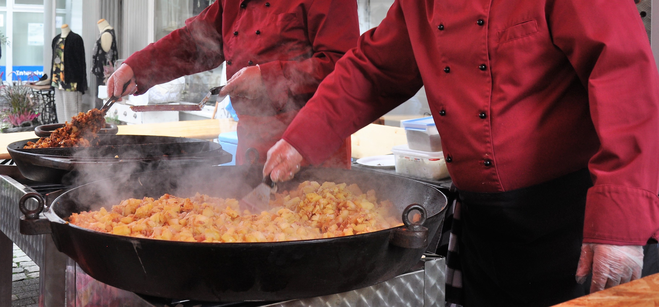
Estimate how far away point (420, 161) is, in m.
2.37
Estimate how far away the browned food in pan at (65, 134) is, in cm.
169.0
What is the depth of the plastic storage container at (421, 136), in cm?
237.3
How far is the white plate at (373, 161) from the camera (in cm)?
286.1
